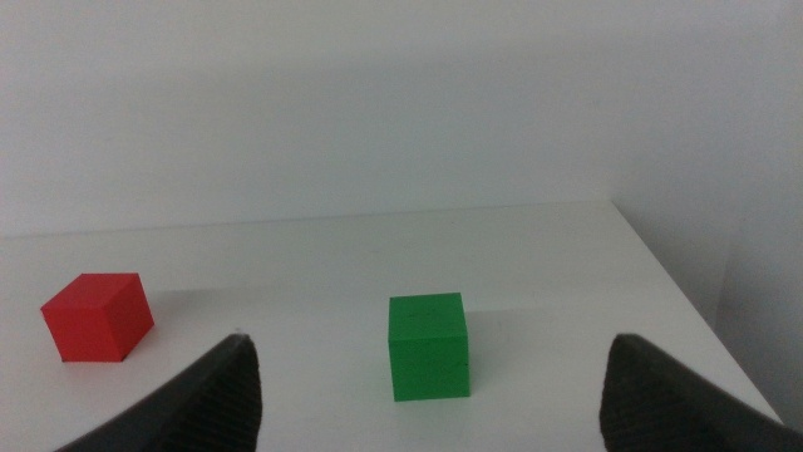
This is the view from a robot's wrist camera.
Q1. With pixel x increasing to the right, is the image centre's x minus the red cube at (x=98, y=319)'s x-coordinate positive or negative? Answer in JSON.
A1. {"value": "positive"}

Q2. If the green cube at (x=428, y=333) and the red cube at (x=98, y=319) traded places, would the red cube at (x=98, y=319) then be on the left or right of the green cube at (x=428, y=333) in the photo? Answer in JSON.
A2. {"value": "right"}

